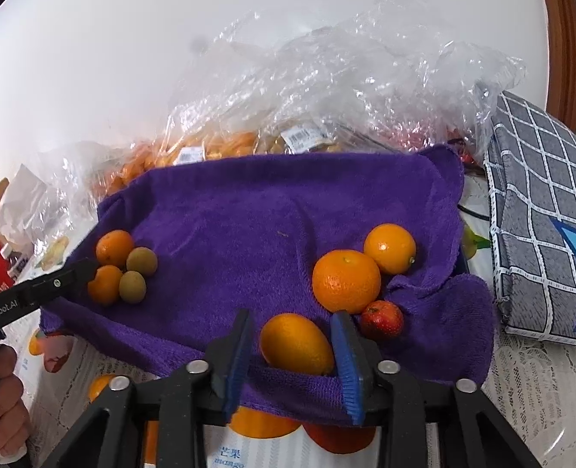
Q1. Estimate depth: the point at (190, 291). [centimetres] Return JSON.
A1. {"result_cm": 18.7}

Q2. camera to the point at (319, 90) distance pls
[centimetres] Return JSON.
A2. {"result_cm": 29.5}

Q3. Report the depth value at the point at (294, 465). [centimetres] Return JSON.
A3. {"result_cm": 9.4}

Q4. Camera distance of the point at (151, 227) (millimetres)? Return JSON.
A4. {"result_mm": 265}

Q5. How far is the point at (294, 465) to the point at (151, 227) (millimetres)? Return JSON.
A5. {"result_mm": 260}

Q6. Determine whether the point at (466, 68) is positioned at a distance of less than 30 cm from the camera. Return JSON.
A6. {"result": true}

